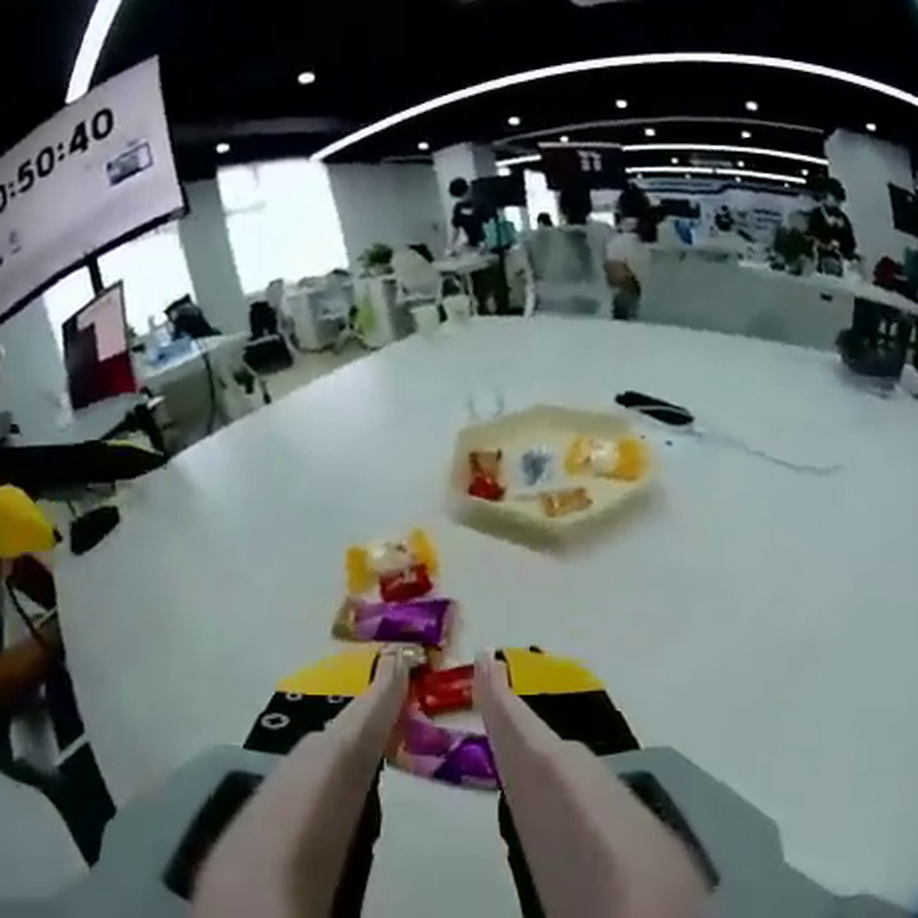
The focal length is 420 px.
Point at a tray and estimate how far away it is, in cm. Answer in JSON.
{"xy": [516, 518], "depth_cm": 35.1}
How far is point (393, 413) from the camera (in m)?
0.643
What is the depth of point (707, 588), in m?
0.259
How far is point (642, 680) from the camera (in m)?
0.213
